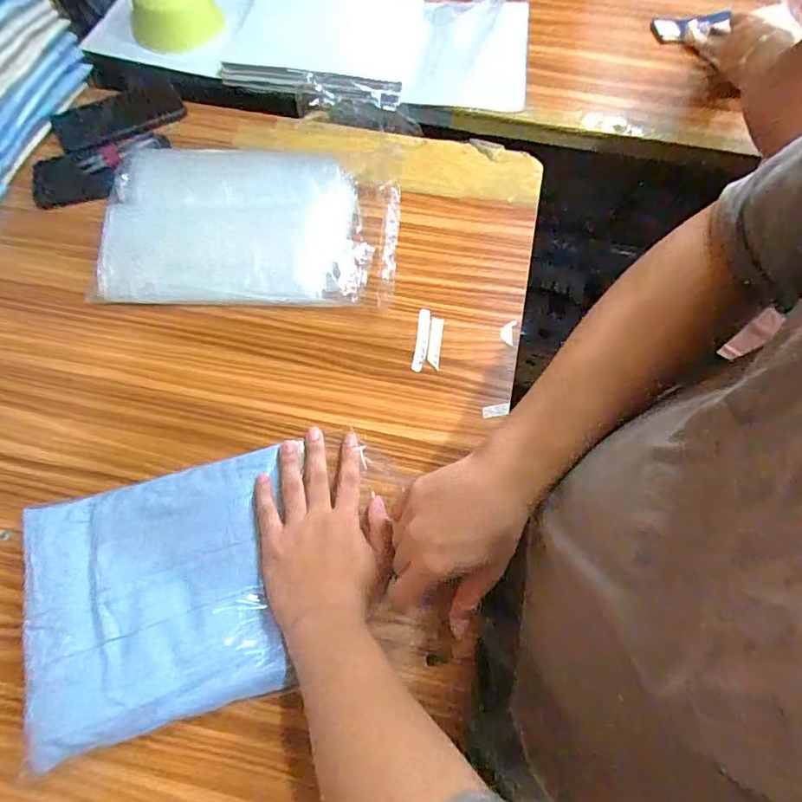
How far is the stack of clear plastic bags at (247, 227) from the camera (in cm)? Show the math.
Endpoints: (102, 225), (398, 228)
Real span ≈ 34.1 cm
Span in pixels = sqrt((398 - 102)^2 + (228 - 225)^2) = 296 px
Focal length ≈ 520 px
Distance = focal length * real span / span in pixels = 520 * 34.1 / 296 = 59.9 cm
